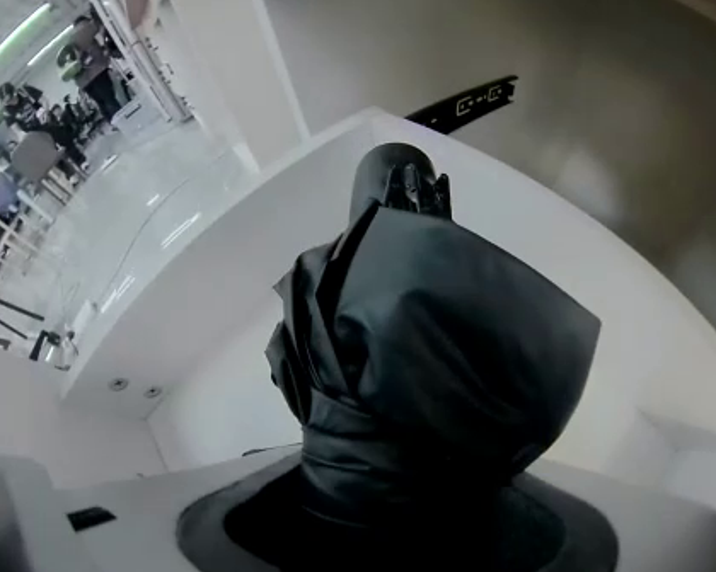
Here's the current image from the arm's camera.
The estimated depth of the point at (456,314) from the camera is 6.1cm.
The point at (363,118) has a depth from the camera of 15.9cm.
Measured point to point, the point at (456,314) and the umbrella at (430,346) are 1.1cm apart.
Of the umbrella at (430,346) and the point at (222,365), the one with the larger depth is the point at (222,365).
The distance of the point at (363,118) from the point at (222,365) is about 19.3cm.
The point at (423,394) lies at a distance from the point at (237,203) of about 14.3cm.
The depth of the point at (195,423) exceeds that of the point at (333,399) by 8.5cm.
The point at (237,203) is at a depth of 14.5cm.
